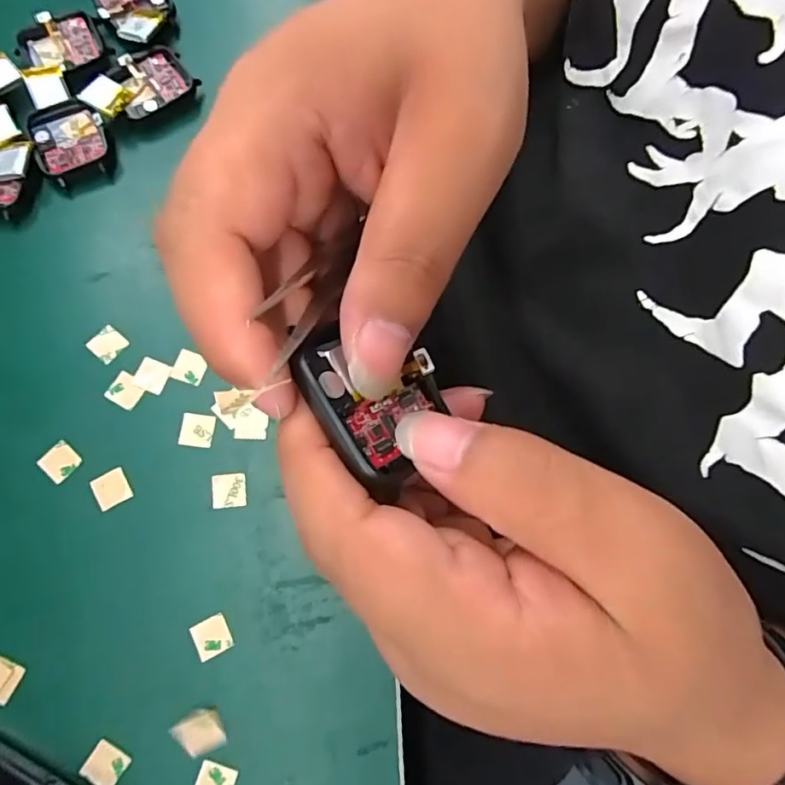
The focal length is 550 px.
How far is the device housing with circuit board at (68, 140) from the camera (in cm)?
29.4
